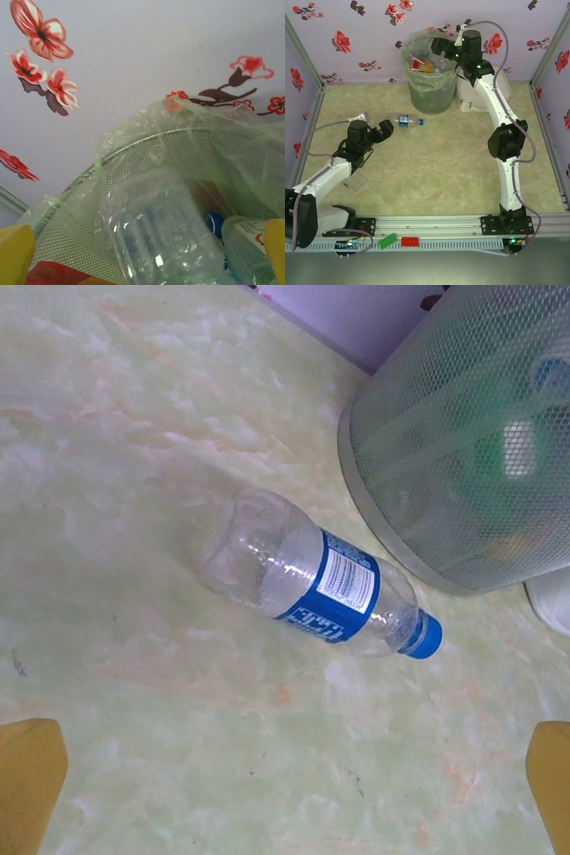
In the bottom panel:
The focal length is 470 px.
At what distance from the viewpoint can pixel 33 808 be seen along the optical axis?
85 millimetres

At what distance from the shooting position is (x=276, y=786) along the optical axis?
239 millimetres

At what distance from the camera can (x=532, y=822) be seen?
0.335 metres

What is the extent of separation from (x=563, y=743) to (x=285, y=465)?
0.918ft

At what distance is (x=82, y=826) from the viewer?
7.41 inches

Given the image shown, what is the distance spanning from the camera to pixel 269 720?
0.252 metres

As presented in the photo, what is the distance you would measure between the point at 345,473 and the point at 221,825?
255 mm

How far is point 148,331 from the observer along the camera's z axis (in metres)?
0.312

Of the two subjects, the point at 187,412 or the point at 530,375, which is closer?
the point at 530,375

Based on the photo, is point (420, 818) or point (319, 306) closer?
point (420, 818)

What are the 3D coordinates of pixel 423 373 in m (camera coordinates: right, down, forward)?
(0.090, -0.128, 0.302)

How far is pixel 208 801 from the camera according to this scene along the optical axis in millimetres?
218

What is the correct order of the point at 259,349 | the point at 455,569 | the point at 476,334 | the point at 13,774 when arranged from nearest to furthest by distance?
the point at 13,774
the point at 476,334
the point at 455,569
the point at 259,349

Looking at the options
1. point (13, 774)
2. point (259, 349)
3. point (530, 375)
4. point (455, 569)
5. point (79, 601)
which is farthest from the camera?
point (259, 349)

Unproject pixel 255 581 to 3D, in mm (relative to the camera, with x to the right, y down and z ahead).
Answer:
(-14, 5, 228)

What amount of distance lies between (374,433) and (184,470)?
0.469 feet

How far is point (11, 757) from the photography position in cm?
7.7

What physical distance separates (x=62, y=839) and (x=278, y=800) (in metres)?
0.101

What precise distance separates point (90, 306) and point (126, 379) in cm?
5.7

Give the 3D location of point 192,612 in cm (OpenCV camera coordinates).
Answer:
(-4.9, 2.3, 25.1)

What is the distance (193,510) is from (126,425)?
6.4cm

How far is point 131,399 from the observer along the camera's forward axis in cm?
28.3
